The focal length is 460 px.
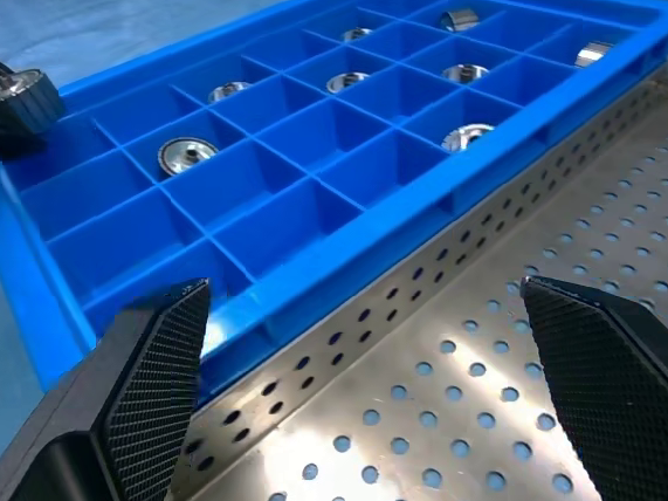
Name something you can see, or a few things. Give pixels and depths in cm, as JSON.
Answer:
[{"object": "blue tray", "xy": [296, 211], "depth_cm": 23.1}]

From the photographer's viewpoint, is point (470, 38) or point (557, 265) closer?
point (557, 265)

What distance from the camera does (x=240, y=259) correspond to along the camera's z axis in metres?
0.221

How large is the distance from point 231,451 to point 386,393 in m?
0.068

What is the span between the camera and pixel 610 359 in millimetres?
76

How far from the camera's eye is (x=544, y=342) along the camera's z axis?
97 millimetres

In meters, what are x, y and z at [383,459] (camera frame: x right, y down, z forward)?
(0.019, 0.081, 0.183)

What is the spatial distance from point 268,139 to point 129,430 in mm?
219

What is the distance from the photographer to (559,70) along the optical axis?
29.1 cm

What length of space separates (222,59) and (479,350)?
265 mm

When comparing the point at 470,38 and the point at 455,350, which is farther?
the point at 470,38

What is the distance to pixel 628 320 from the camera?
0.251 feet

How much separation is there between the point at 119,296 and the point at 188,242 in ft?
0.188

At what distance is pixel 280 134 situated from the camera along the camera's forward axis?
0.267 meters

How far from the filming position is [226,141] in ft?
0.914

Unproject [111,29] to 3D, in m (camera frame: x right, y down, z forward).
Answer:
(-0.268, -0.266, 0.539)

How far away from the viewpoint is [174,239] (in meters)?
0.245

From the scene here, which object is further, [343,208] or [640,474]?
[343,208]
